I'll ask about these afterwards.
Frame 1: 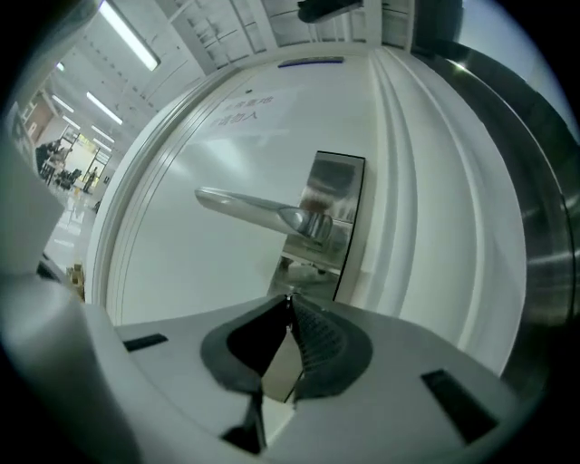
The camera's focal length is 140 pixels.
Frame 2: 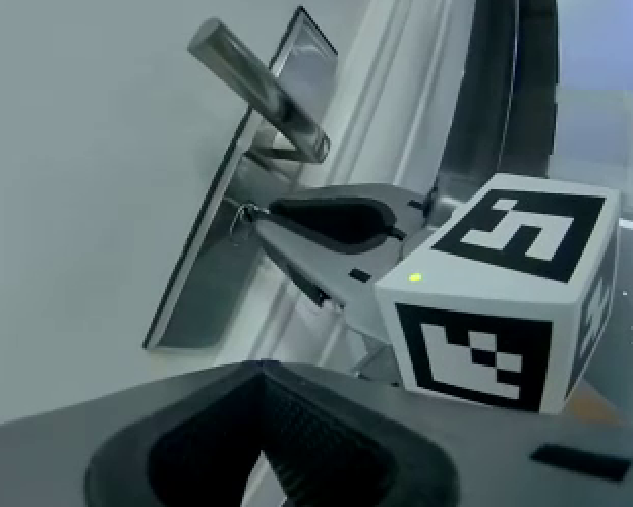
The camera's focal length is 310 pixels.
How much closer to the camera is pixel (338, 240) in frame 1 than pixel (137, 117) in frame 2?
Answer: 0.026 metres.
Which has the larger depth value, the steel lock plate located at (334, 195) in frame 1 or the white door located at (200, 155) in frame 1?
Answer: The white door.
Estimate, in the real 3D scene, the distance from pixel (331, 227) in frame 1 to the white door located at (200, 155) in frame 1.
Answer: 0.355 metres.
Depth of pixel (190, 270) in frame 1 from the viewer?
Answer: 0.182 metres.
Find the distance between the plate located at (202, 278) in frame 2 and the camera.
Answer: 0.237 metres.
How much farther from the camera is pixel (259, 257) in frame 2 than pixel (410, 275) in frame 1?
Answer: 0.196 metres.
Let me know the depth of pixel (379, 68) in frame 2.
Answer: 0.309 metres.
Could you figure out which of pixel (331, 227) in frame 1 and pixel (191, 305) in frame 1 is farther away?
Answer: Pixel (191, 305) in frame 1.
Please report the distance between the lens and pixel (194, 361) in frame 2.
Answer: 0.264 metres.
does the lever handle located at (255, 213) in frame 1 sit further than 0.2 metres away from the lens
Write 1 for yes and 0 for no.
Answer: 0
